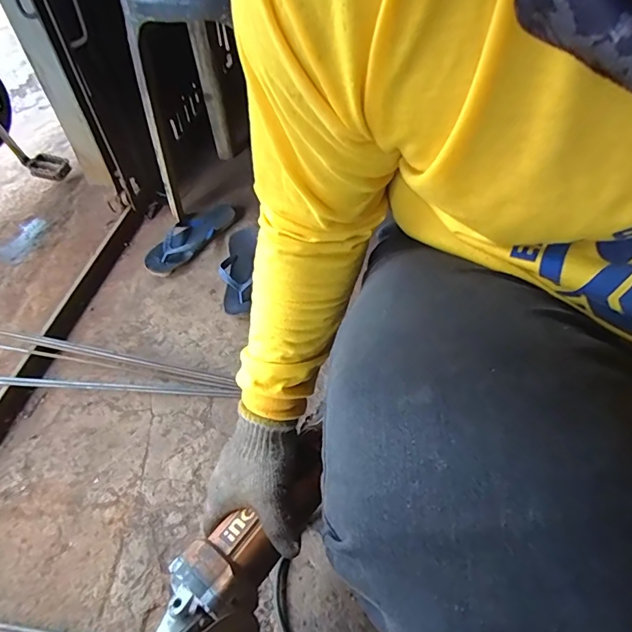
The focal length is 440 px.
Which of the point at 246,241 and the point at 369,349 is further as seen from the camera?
the point at 246,241

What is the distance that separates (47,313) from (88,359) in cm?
18.9

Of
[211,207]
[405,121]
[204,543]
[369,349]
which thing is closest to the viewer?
[405,121]

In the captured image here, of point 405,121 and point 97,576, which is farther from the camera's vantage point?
point 97,576

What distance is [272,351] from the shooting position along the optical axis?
0.404 metres

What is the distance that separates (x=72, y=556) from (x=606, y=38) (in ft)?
2.224

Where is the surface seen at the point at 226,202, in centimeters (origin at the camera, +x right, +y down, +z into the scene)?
(-21.0, -26.5, 102.4)

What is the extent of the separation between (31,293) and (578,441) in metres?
0.983

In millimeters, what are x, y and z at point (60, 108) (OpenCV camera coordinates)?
(-494, -402, 846)

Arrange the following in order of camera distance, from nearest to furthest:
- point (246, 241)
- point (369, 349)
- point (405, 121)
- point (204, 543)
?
1. point (405, 121)
2. point (369, 349)
3. point (204, 543)
4. point (246, 241)

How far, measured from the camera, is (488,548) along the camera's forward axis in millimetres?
139

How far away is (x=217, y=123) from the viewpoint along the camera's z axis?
1.081 meters

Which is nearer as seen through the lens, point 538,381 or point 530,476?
point 530,476

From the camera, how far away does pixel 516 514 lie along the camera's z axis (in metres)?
0.138

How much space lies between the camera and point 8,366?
75.5 cm

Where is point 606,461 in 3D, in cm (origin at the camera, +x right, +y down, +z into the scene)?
(9.5, 4.7, 14.5)

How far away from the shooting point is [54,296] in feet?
2.837

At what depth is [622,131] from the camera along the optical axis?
175mm

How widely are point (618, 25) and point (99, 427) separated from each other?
0.713 metres

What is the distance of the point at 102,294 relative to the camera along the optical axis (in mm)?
843

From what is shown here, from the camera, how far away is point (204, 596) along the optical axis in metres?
0.363

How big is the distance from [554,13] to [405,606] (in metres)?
0.203

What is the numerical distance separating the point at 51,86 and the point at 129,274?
375 mm
